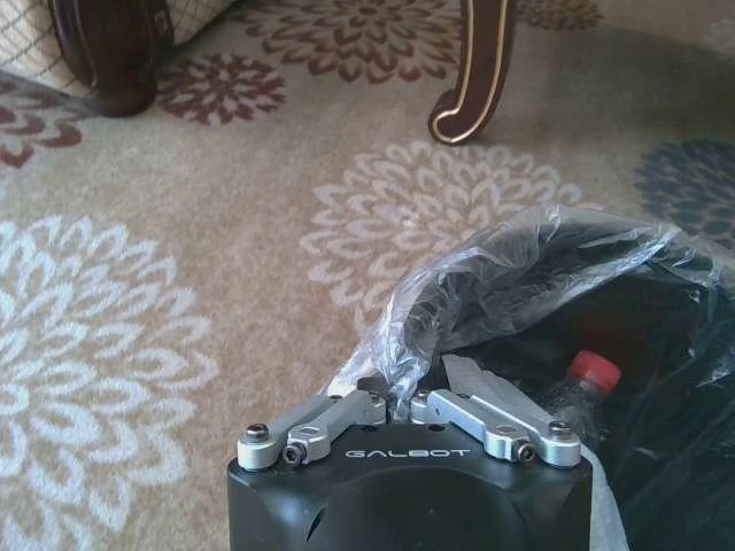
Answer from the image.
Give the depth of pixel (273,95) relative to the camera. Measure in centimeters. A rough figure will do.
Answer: 77 centimeters
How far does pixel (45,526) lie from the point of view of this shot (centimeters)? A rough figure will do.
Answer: 37 centimeters
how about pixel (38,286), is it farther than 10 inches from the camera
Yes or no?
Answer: yes
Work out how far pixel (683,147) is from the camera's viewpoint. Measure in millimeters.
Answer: 794 millimeters
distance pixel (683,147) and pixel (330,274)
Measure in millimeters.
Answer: 691 millimeters
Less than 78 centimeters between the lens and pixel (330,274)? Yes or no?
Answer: yes
